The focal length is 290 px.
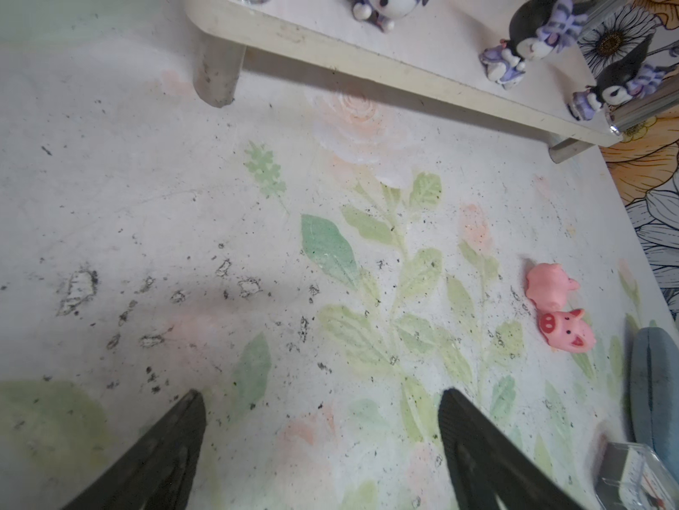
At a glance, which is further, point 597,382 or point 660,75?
point 597,382

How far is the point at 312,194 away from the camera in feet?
0.610

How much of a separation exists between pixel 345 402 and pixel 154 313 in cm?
10.6

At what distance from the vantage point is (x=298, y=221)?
6.89 inches

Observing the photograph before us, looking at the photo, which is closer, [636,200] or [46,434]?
[46,434]

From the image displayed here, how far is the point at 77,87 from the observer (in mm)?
130

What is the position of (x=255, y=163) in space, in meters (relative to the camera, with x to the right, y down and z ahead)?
(-0.052, -0.052, 0.170)

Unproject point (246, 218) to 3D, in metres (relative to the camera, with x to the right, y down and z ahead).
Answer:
(-0.053, -0.019, 0.158)

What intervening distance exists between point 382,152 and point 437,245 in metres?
0.084

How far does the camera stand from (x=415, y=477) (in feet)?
0.560

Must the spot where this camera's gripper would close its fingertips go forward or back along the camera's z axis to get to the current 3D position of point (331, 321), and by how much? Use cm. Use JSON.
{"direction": "forward", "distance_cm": 7.3}

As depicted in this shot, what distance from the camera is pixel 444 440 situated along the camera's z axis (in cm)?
9.8

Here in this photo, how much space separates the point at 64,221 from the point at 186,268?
0.051 meters

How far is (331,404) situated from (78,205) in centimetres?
15.0

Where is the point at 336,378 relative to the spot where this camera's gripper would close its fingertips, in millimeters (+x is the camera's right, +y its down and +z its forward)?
(4, 16, 66)

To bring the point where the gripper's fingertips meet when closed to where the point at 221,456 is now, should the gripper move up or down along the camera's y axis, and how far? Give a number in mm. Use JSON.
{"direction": "down", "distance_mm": 34}

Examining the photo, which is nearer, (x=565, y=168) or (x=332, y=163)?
(x=332, y=163)

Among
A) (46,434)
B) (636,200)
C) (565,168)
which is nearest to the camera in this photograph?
(46,434)

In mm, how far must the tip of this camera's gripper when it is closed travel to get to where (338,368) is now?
69

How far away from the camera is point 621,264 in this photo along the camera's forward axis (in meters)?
0.436

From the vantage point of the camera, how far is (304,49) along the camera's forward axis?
136 mm

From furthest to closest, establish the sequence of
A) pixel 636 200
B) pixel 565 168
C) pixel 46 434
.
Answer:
1. pixel 636 200
2. pixel 565 168
3. pixel 46 434

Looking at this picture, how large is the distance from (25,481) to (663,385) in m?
0.491

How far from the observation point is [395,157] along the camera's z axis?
24.0cm

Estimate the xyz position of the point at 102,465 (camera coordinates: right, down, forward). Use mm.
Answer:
(-88, 73, 104)

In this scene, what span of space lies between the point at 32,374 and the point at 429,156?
28.5 cm

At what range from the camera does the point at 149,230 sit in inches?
5.16
